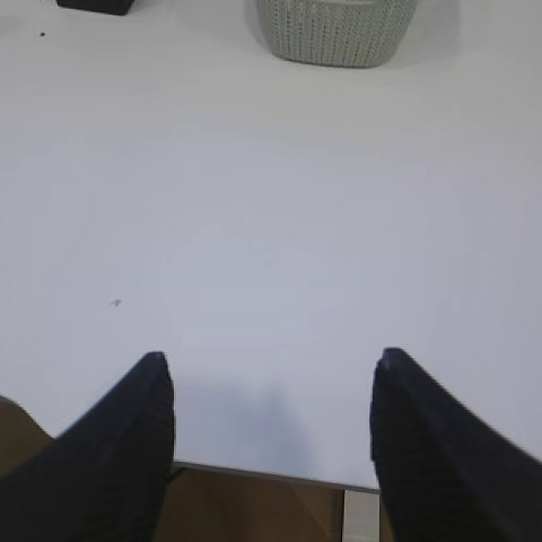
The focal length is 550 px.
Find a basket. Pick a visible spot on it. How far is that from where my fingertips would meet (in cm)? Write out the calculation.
Where the fingertips would meet: at (268, 365), depth ≈ 12.1 cm
Basket: at (334, 27), depth ≈ 47.4 cm
Forward = object depth - fingertip depth = 47.4 - 12.1 = 35.3 cm
Right of the fingertips ≈ 5.3 cm
Down from the fingertips ≈ -21.4 cm
Distance = √(forward² + right² + down²) = √(35.3² + 5.3² + (-21.4)²) = 41.6 cm
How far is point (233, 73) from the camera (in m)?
0.514
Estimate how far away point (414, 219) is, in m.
0.427
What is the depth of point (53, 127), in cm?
47.4
